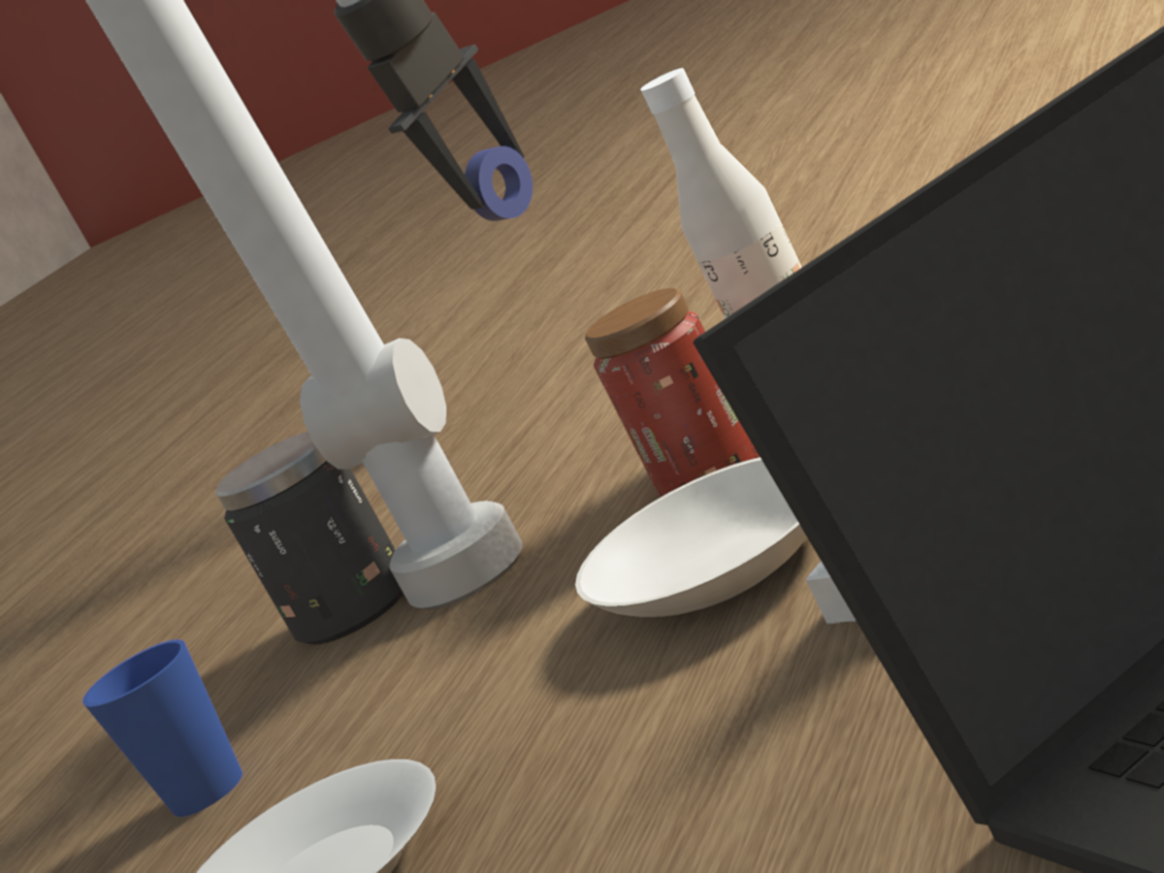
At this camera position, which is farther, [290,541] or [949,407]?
[290,541]

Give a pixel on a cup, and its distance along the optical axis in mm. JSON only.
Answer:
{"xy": [167, 727], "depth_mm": 1070}

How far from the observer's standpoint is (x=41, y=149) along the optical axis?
5242 mm

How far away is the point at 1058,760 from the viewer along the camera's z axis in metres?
0.704

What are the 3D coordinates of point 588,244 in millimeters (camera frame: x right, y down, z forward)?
(7, -210, 2061)

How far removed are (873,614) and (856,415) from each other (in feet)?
0.238

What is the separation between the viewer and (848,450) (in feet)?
2.243

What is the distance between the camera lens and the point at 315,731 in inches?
44.09

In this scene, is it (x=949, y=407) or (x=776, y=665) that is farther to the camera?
(x=776, y=665)

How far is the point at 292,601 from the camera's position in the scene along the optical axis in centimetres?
124.4

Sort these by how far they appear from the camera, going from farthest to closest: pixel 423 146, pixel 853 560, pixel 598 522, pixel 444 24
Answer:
pixel 444 24, pixel 423 146, pixel 598 522, pixel 853 560

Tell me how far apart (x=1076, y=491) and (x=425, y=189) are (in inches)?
97.19

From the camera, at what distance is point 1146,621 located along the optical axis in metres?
0.728

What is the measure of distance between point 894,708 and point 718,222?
0.459 m

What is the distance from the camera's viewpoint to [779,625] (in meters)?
0.954

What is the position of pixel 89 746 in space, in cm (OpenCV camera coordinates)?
(-33.9, 21.3, 129.3)

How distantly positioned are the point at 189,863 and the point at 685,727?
1.015ft

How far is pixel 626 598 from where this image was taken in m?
1.052
